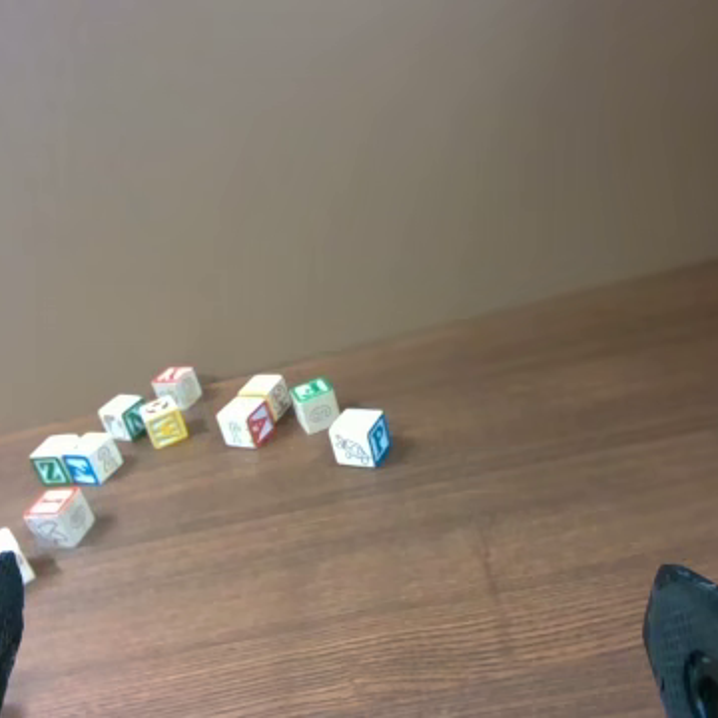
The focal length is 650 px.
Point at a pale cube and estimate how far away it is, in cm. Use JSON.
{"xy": [174, 385], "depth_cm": 59.8}
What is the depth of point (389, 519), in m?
0.401
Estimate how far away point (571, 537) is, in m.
0.349
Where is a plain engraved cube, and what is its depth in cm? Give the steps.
Location: (361, 429)
Edge pixels: (330, 437), (389, 437)
Size in pixels = 389 − 330 = 59 px
True size ≈ 4.2 cm
Depth = focal length × true size ÷ size in pixels = 650 × 4.2 ÷ 59 = 46.3 cm
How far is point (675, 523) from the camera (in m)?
0.340
